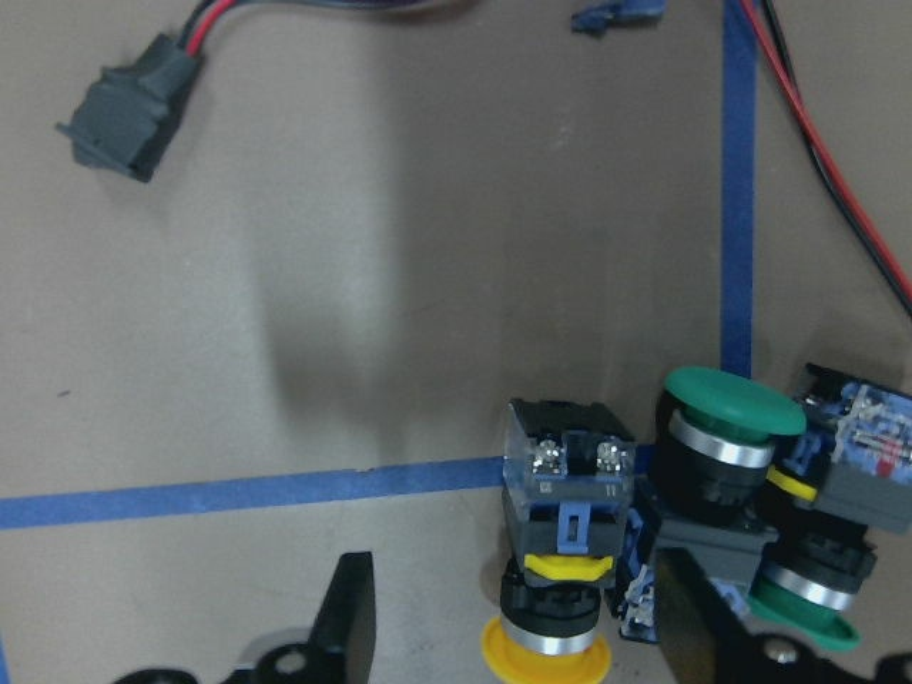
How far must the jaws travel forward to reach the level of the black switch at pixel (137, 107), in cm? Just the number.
1.8
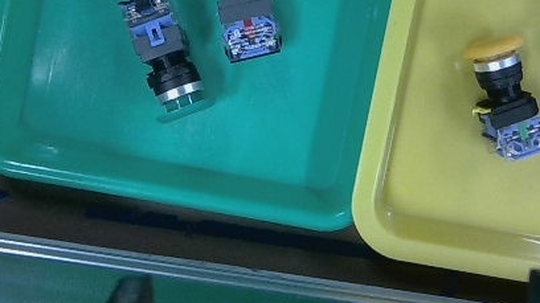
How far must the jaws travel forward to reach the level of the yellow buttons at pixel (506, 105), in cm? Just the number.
22.6
